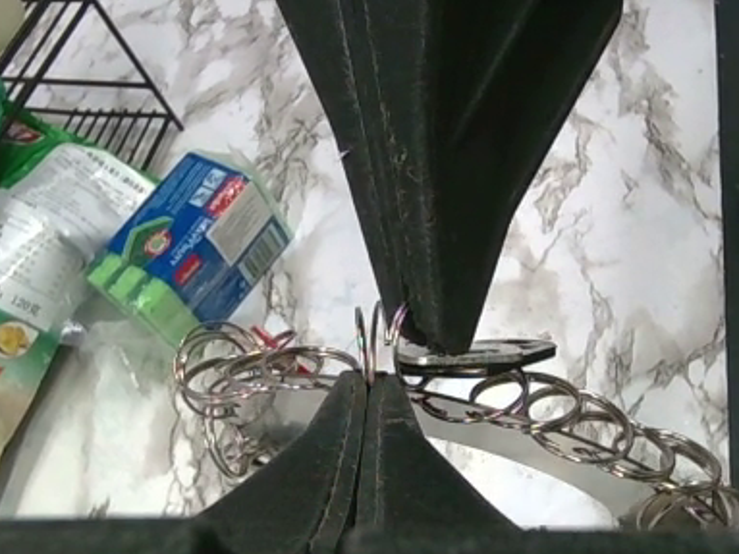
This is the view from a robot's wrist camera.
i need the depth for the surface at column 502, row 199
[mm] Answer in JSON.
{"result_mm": 141}
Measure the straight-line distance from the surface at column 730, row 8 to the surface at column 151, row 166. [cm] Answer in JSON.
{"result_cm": 48.8}
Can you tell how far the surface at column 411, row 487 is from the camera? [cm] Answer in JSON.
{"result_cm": 8.8}
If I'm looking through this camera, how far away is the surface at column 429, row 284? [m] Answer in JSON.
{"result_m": 0.131}
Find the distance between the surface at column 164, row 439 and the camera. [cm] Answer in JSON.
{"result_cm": 50.5}
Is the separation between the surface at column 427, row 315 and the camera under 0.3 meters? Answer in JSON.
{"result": true}
